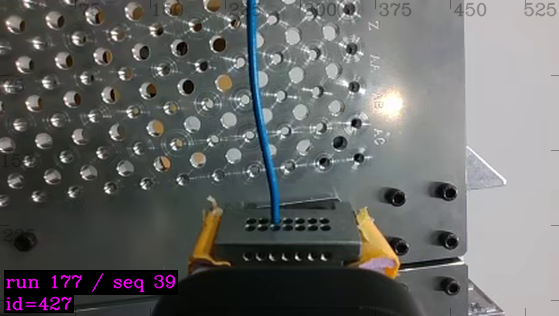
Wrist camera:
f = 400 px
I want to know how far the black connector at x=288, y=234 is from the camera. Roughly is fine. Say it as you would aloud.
Eleven centimetres.
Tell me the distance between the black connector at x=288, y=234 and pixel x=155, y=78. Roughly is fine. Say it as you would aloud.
Fourteen centimetres.
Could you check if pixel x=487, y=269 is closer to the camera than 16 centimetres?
No.
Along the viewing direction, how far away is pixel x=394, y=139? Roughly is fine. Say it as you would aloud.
Twenty-two centimetres.
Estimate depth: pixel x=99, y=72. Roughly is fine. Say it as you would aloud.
Twenty-one centimetres.
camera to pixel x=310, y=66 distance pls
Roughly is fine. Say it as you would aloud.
Twenty-one centimetres.
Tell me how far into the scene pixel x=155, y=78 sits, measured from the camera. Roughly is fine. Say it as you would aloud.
Twenty-one centimetres.
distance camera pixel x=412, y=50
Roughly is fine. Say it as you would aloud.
Twenty-two centimetres.
